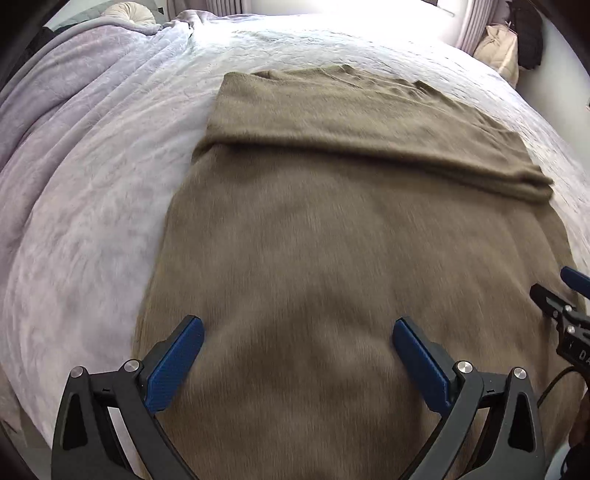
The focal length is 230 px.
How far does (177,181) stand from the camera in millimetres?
140

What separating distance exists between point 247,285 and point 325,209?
6.0cm

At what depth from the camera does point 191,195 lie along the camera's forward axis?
0.133m

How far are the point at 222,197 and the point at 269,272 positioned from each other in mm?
59

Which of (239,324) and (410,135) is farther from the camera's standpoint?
(410,135)

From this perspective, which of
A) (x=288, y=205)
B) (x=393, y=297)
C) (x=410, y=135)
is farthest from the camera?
(x=410, y=135)

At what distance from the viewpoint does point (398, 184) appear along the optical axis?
137 mm

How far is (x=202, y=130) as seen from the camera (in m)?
0.168

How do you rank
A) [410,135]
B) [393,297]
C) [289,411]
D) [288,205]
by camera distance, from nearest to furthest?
[289,411] → [393,297] → [288,205] → [410,135]

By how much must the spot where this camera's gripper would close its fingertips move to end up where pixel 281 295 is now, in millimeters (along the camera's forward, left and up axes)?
(-26, 7, 14)

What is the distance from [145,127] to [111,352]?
0.738 feet

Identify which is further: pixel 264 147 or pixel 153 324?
pixel 264 147

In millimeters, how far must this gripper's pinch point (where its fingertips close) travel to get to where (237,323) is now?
42

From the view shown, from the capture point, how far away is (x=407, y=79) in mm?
235

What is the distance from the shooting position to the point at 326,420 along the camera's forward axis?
79 millimetres

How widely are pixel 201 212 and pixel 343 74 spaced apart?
25.3 centimetres

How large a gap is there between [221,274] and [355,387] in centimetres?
8.3

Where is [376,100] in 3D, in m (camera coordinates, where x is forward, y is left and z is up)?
(0.187, -0.083, 0.154)

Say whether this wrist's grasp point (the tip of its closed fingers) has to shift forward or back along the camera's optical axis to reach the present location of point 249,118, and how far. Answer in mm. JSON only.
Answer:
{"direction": "forward", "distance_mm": 37}

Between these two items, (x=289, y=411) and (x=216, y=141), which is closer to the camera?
(x=289, y=411)

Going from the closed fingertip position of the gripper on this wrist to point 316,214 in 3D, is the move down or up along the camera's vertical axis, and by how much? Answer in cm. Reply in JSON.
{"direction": "up", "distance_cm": 5.5}

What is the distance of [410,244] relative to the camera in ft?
0.380

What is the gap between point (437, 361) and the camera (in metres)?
0.067

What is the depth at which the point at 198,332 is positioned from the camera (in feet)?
0.309

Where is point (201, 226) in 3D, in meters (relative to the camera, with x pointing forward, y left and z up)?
(0.123, 0.054, 0.014)

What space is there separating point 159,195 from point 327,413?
0.161 metres

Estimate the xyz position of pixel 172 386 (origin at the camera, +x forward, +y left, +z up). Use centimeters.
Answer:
(6.8, 4.8, -5.3)
